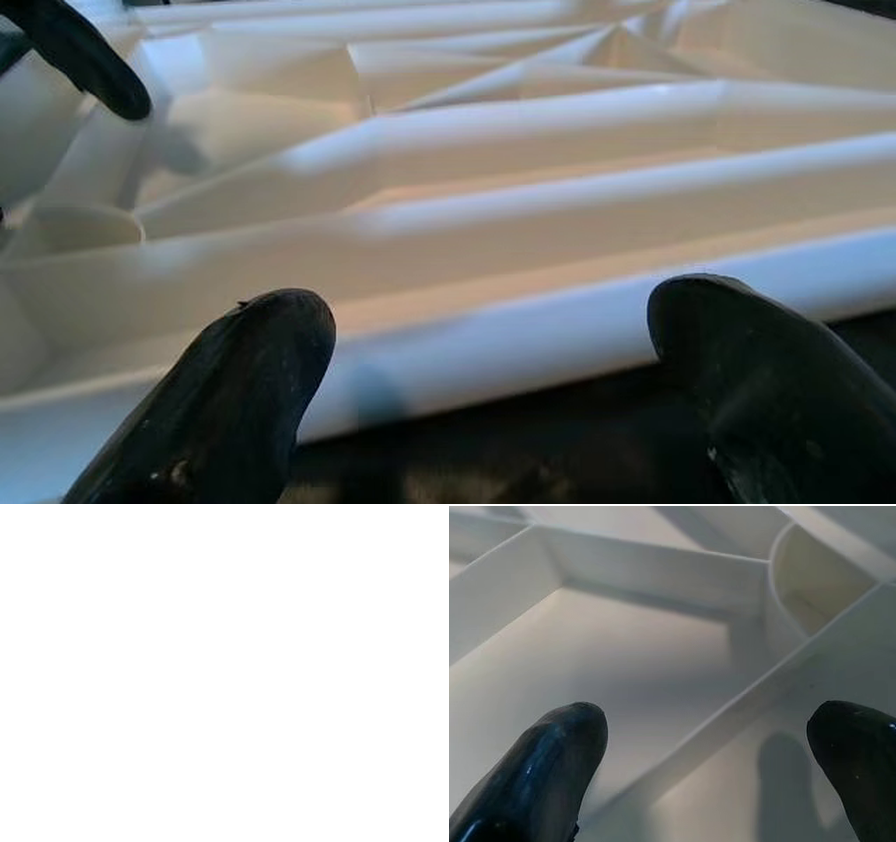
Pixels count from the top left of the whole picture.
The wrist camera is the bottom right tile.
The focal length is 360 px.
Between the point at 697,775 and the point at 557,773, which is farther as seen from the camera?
the point at 697,775

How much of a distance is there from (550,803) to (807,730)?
0.07 m

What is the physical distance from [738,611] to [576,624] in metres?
0.07

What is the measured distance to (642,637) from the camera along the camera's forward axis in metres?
0.15

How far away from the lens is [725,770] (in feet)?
0.38

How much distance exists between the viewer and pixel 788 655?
11.4 centimetres

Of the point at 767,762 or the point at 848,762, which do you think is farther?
the point at 767,762

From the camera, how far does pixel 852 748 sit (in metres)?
0.08

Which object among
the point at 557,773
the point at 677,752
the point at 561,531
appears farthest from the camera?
the point at 561,531

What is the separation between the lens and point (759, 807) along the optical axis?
0.11 m

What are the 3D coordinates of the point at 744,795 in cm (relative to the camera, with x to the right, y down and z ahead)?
(2.3, 3.8, 11.2)

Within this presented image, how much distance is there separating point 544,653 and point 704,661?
0.229ft

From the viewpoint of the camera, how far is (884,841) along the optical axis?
0.07 meters

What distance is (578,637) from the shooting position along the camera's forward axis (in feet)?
0.52

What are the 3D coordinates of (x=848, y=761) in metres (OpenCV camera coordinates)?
(0.041, 0.020, 0.082)

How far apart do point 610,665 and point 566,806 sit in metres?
0.08

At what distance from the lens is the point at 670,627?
154mm
